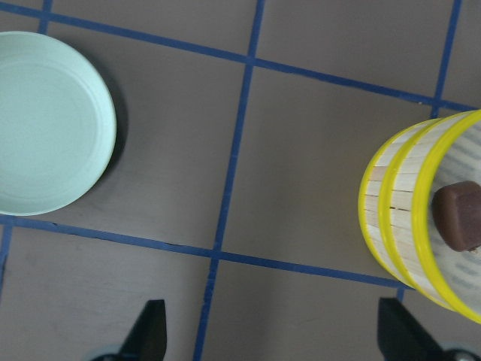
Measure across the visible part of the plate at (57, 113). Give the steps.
Physical size: about 18.5 cm
Edges: (57, 40), (57, 208)
Size in pixels = 208 - 40 = 168 px
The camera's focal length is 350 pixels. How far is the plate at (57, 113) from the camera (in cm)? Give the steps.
Distance = focal length * physical size / size in pixels = 350 * 18.5 / 168 = 38.5 cm
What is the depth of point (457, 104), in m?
0.45
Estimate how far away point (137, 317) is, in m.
0.42
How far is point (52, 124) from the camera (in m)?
0.40
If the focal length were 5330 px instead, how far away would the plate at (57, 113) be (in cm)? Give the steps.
Distance = focal length * physical size / size in pixels = 5330 * 18.5 / 168 = 586.9 cm
